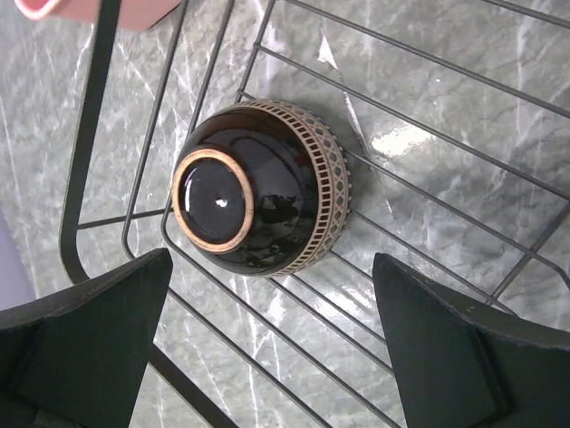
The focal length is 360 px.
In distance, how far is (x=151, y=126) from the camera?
0.20 meters

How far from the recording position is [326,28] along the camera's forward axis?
22.2 centimetres

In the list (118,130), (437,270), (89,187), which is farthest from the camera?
(89,187)

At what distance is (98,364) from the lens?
0.09m

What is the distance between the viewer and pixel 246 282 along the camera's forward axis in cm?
29.4

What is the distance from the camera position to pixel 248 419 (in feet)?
1.06

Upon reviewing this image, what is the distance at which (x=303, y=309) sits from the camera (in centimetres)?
27.1

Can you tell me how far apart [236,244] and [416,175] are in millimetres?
115

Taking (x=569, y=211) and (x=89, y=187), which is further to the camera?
(x=89, y=187)

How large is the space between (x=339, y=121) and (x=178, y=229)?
0.18m

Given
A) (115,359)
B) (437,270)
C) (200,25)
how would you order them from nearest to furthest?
(115,359), (437,270), (200,25)

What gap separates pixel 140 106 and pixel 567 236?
1.063 feet

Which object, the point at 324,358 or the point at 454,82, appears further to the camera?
the point at 324,358

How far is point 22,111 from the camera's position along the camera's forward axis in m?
0.41

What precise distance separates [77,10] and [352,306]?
0.27 meters

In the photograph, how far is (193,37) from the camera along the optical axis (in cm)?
27.3

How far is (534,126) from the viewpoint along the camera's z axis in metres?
0.18

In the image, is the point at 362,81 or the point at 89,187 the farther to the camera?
the point at 89,187

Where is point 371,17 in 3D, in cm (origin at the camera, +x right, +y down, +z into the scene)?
(5.1, -11.5, 20.8)

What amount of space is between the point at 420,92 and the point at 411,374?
158mm

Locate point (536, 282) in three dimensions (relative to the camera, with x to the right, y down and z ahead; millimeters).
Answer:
(138, 37, 192)

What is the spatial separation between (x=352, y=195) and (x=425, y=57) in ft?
0.29

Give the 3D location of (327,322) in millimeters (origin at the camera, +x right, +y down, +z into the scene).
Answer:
(29, 74, 243)
